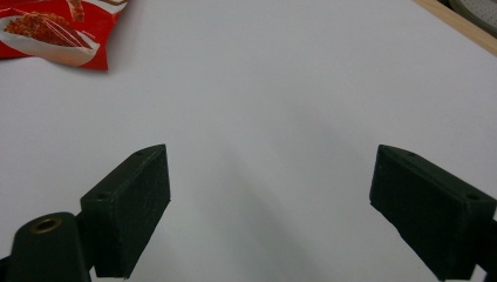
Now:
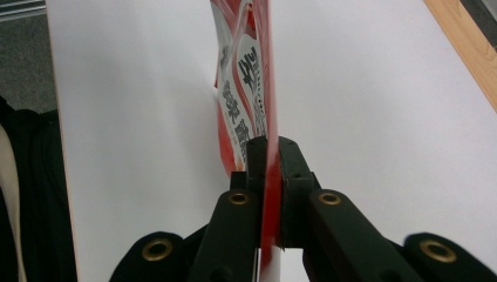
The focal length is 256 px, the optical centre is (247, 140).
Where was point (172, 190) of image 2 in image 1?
[88, 139]
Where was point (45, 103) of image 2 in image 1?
out of view
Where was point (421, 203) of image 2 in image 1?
[394, 85]
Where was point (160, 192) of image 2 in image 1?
[67, 146]
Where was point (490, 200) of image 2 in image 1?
[449, 69]
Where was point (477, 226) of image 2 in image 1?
[451, 92]
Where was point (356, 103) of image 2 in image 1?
[291, 14]
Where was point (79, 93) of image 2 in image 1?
out of view
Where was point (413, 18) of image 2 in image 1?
out of view
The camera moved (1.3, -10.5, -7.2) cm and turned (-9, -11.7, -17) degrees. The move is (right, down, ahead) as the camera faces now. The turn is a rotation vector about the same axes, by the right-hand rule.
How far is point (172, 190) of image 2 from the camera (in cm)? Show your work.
Same point in image 1: (88, 139)
Lens distortion: small
With the camera's turn undone = (88, 139) rotated by (9, 11.7, 17) degrees = (162, 65)
Parallax in y = 65 - 190 = -125 px
Pixels from centre = 65 - 140 = -75 px
Depth = (focal length * move down - pixels from centre * move ahead) / parallax = (256 * (-10.5) - (-75) * (-7.2)) / (-125) = (-2688 - 540) / (-125) = -3228 / (-125) = 25.8 cm
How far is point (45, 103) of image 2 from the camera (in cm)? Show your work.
Same point in image 1: out of view, so can't triangulate
Estimated depth ~ 90.2 cm
